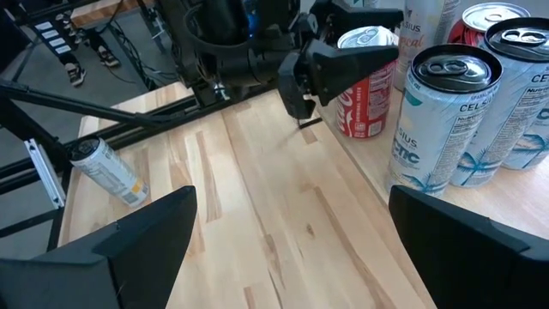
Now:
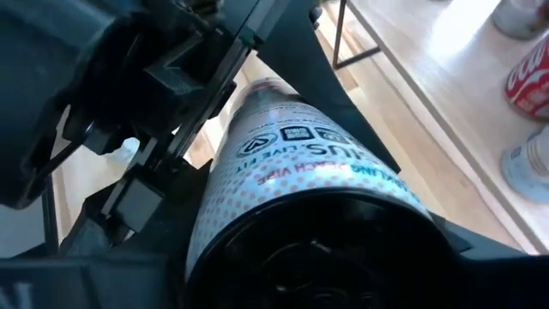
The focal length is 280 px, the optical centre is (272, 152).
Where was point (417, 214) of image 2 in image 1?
on the gripper
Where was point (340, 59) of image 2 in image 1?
[304, 119]
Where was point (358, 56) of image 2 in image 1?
[319, 117]
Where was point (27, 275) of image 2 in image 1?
on the gripper
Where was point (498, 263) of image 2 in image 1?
on the gripper
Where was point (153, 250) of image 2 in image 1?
on the gripper
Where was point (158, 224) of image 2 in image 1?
on the gripper
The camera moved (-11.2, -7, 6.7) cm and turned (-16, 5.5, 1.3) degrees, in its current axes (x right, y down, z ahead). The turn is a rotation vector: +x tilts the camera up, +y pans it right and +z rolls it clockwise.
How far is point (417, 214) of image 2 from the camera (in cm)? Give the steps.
Same point in image 1: it moves with the camera, so can't triangulate
Depth: about 6.3 cm
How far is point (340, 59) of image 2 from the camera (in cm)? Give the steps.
Same point in image 1: (304, 119)
Lens distortion: small
With the camera's turn undone = (304, 119) rotated by (16, -5.5, -1.3) degrees = (276, 35)
Parallax in x = 276 - 340 = -64 px
Pixels from centre = 276 - 272 = 4 px
Depth = (focal length * move right - pixels from centre * move ahead) / parallax = (280 * (-11.2) - 4 * 6.7) / (-64) = (-3136 - 26.8) / (-64) = -3162.8 / (-64) = 49.4 cm
